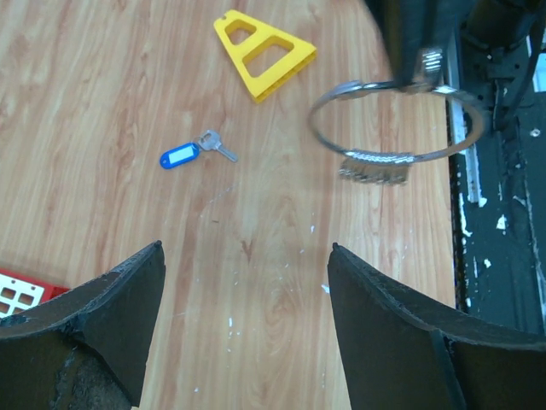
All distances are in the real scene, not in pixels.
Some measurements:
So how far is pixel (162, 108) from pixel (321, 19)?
About 23.0 cm apart.

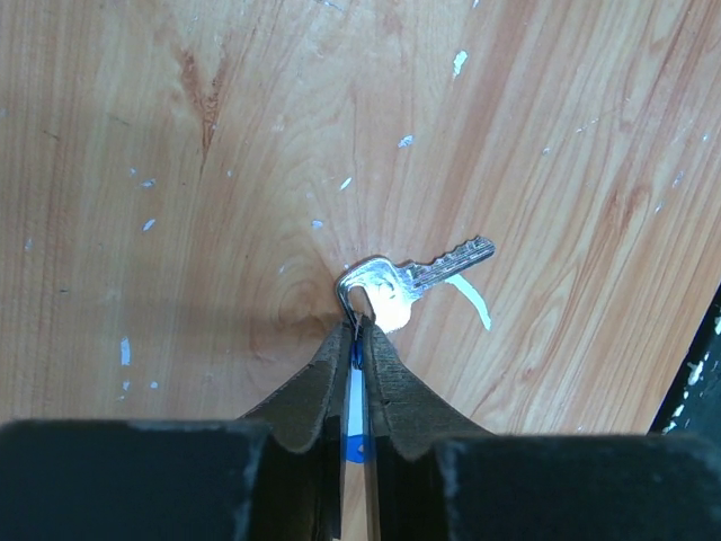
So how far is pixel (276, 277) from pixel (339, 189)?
About 3.1 cm apart.

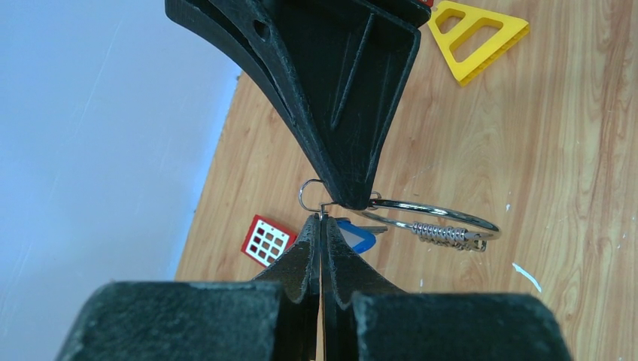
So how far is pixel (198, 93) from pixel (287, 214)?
About 35.7 cm apart.

